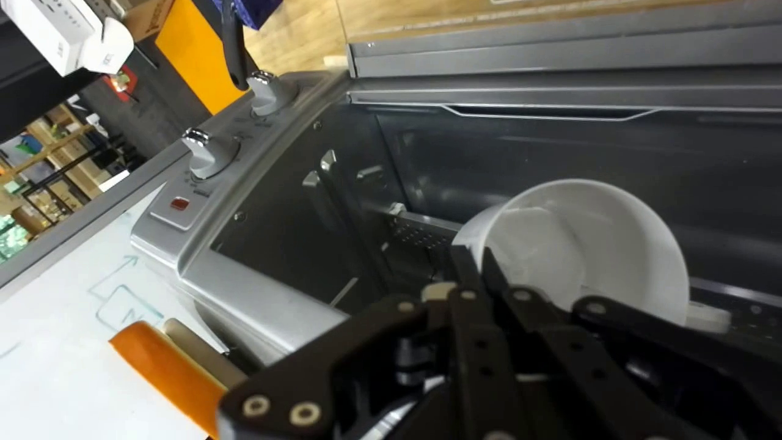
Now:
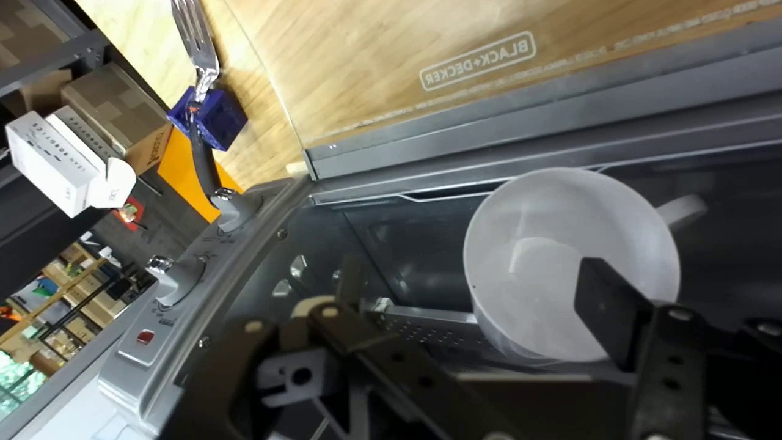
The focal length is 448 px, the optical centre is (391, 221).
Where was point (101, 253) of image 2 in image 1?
[88, 119]
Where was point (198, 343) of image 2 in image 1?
[233, 216]
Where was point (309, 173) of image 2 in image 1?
[349, 70]
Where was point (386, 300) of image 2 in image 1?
[400, 206]
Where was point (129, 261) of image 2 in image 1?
[116, 133]
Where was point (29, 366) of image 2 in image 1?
[9, 221]
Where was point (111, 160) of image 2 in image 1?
[108, 21]
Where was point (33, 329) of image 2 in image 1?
[15, 184]
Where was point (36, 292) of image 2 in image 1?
[20, 148]
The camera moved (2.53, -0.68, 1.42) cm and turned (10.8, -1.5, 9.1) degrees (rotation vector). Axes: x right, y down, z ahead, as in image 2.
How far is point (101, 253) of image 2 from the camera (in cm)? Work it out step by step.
In image 1: (88, 119)
Lens distortion: small
Corrected for the turn = (88, 119) rotated by (-10.8, 1.5, -9.1) degrees = (104, 252)
Shift in x = 104 - 101 = 3 px, too small to triangulate
Depth ≈ 456.0 cm
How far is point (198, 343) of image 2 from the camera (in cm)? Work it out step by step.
In image 1: (233, 216)
Lens distortion: small
Corrected for the turn = (233, 216) rotated by (-10.8, 1.5, -9.1) degrees = (251, 325)
Shift in x = 251 - 198 = 53 px
Pixels from centre = 251 - 391 = -140 px
Depth = (focal length · move right - pixels from centre · move ahead) / shift = (448 · 2.53 - (-140) · 1.42) / 53 = (1133.44 - (-198.8)) / 53 = 1332.24 / 53 = 25.1 cm
